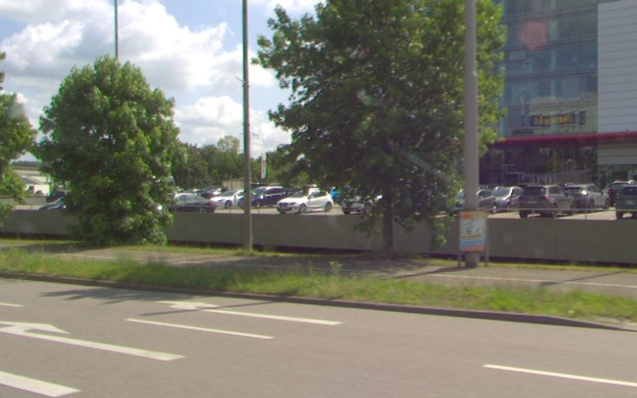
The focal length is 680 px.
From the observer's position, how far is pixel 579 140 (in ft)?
220

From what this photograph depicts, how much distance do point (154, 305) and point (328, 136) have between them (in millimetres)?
8329

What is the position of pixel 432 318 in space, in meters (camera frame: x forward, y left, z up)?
(10.23, -1.75, -1.75)

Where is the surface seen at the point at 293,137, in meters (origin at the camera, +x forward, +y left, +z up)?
(17.54, 0.56, 1.50)

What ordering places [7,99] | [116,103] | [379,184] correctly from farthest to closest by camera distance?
[7,99], [116,103], [379,184]

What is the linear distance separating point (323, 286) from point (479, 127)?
6712 mm

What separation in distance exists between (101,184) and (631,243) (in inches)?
705

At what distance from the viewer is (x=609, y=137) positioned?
64.6m

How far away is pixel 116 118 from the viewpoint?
25.6m

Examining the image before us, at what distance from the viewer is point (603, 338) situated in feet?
26.4

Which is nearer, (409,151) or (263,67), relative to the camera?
(409,151)

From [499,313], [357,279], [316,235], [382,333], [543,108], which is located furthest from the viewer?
[543,108]

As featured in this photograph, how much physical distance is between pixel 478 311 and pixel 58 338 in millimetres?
5660

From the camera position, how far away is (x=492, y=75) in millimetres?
18184

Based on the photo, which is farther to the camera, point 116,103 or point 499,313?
point 116,103

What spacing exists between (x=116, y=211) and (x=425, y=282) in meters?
16.8

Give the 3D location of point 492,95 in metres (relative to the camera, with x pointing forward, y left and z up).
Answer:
(18.15, -4.77, 2.74)

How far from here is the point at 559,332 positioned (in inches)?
333

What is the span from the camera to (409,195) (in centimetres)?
1713

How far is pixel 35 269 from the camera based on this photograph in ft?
61.3

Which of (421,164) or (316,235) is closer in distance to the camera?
(421,164)

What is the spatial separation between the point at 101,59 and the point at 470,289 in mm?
19841

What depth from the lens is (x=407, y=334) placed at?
28.7ft
